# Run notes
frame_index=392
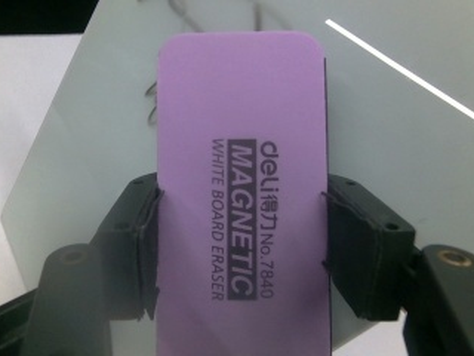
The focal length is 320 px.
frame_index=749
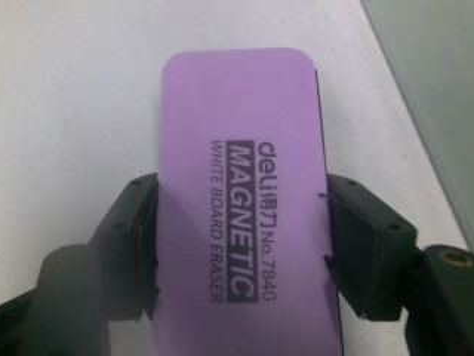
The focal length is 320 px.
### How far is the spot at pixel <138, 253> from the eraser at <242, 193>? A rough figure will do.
29 mm

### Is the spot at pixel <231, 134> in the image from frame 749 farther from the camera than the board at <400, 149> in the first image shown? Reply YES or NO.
NO

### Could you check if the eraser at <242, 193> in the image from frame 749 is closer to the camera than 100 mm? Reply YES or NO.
YES

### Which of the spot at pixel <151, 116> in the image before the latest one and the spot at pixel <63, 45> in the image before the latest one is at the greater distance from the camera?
The spot at pixel <63, 45> in the image before the latest one

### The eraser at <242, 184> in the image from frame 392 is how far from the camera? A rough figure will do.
89 mm

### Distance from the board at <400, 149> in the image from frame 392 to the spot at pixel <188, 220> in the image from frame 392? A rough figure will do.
72 mm

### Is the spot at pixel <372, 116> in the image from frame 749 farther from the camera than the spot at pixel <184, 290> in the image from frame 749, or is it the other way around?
The spot at pixel <372, 116> in the image from frame 749

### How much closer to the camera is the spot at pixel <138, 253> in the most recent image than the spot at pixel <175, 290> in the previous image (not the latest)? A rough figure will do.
21 mm

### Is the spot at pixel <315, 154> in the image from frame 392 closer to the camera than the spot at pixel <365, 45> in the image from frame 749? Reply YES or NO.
YES

